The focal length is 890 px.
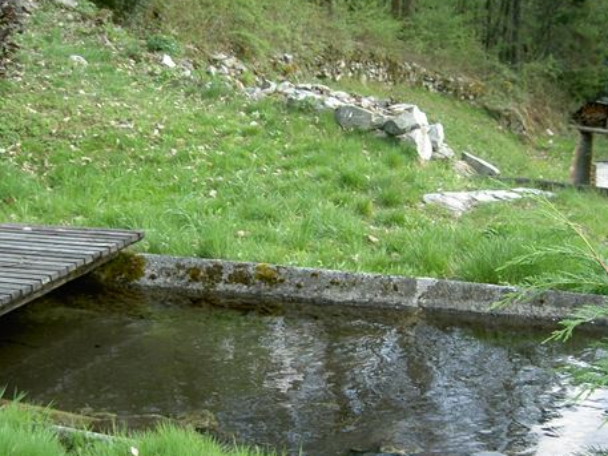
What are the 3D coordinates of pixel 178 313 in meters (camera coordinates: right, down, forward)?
(-0.98, 0.67, 6.96)

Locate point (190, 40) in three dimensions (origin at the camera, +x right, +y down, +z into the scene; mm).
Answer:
(-2102, -3486, 16614)

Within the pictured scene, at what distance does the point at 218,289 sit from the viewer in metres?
7.37

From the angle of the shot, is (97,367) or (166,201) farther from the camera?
(166,201)

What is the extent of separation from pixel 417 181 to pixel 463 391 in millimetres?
5135

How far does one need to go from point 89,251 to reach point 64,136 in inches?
147

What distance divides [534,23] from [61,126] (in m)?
25.7

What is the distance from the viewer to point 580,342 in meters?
6.34

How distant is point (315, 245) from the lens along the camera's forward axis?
26.7ft

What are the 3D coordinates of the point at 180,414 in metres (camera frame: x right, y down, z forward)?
(-0.71, 1.07, 5.04)

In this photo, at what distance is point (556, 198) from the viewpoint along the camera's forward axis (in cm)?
1109

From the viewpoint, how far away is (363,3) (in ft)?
88.9

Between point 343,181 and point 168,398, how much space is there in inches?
208

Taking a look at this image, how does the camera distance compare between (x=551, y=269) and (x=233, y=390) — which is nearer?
(x=233, y=390)

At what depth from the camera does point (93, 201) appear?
8.89 m

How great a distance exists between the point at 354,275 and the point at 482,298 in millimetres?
1036

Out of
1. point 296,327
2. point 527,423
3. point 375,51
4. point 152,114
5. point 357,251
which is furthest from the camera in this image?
point 375,51

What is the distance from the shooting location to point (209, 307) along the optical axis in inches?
279

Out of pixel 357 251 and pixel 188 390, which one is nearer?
pixel 188 390

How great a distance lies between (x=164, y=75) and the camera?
13.4 metres

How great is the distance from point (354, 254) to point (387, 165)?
330cm

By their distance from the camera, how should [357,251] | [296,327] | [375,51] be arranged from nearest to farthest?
[296,327] < [357,251] < [375,51]

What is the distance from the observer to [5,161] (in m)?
9.42
